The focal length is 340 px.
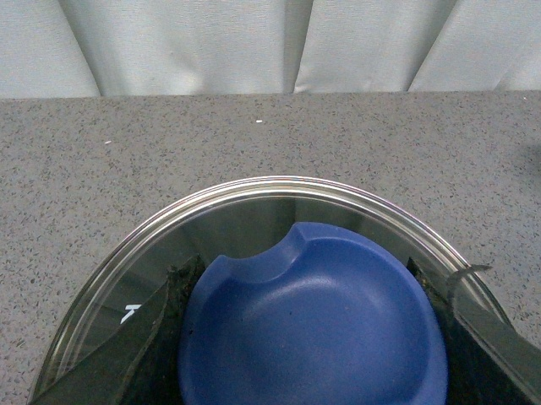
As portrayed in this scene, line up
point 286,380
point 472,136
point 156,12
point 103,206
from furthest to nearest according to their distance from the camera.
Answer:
point 472,136 > point 156,12 > point 103,206 > point 286,380

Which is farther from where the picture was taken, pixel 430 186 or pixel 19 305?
pixel 430 186

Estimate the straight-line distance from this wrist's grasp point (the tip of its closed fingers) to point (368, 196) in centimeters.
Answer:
7.2

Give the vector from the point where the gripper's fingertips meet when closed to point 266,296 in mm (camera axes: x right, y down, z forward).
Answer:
(-11, 4, -17)

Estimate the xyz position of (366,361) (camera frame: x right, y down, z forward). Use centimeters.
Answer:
(2.2, 3.5, 7.6)

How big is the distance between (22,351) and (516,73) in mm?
491

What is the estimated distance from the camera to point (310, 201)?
153mm

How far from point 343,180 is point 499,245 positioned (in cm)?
12.6

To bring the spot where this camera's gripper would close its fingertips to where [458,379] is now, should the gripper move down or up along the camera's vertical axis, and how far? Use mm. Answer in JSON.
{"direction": "down", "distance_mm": 22}

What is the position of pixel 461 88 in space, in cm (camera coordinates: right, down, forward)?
(20.7, -13.0, 36.2)

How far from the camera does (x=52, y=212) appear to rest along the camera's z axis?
25.1cm

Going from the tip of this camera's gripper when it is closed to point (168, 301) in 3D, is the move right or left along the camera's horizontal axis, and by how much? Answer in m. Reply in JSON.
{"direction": "left", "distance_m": 0.034}

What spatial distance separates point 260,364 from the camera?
7.8 centimetres

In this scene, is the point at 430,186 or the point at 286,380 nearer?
the point at 286,380

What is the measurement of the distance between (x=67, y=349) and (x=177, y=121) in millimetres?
242

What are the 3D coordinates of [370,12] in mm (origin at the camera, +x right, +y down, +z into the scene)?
(84, -164, 279)

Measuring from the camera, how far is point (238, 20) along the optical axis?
27.9cm

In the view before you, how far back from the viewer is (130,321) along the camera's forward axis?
7.1 centimetres

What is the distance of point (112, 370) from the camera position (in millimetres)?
61

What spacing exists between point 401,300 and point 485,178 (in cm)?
26.9

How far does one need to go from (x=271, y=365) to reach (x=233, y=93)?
31.0 centimetres

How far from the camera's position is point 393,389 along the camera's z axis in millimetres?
71

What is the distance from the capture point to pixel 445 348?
0.077m

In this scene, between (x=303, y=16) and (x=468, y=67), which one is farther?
(x=468, y=67)

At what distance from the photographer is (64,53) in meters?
0.295

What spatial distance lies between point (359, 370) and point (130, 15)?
321mm

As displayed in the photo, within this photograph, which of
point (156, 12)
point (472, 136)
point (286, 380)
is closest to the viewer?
point (286, 380)
